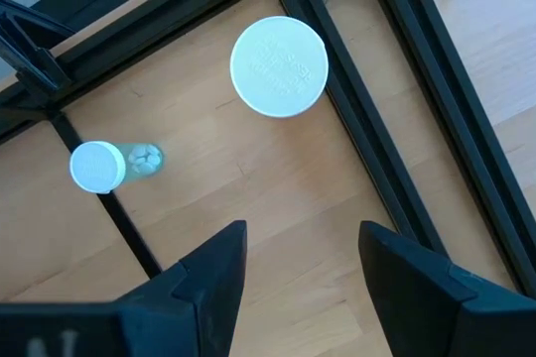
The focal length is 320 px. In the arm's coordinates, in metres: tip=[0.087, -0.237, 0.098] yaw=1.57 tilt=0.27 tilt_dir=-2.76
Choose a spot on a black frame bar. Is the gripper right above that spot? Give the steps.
Black frame bar: at (416, 23)
Spot straight below the gripper: (309, 185)
Gap right in the picture ~ 0.062 m
Gap up in the picture ~ 0.099 m
Picture right, in the arm's axes = (cos(yaw), sin(yaw)) = (cos(1.57), sin(1.57)) = (0.001, 1.000)
Picture up, in the arm's axes = (-sin(yaw), cos(yaw)) = (-1.000, 0.001)
Move = gap right * picture right + gap up * picture up = 0.062 * (0.001, 1.000) + 0.099 * (-1.000, 0.001) = (-0.099, 0.062) m
New position = tip + move = (0.087, -0.237) + (-0.099, 0.062) = (-0.012, -0.175) m
Length of the move = sqrt((-0.099)**2 + 0.062**2) = 0.117 m
Lined up (within 0.02 m)? 0.117 >= 0.02, so no
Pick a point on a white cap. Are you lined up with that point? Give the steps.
White cap: at (280, 65)
Spot straight below the gripper: (309, 185)
Gap right in the picture ~ -0.013 m
Gap up in the picture ~ 0.064 m
Picture right, in the arm's axes = (cos(yaw), sin(yaw)) = (cos(1.57), sin(1.57)) = (0.001, 1.000)
Picture up, in the arm's axes = (-sin(yaw), cos(yaw)) = (-1.000, 0.001)
Move = gap right * picture right + gap up * picture up = -0.013 * (0.001, 1.000) + 0.064 * (-1.000, 0.001) = (-0.064, -0.013) m
New position = tip + move = (0.087, -0.237) + (-0.064, -0.013) = (0.023, -0.250) m
Length of the move = sqrt((-0.064)**2 + (-0.013)**2) = 0.065 m
Lined up (within 0.02 m)? 0.065 >= 0.02, so no
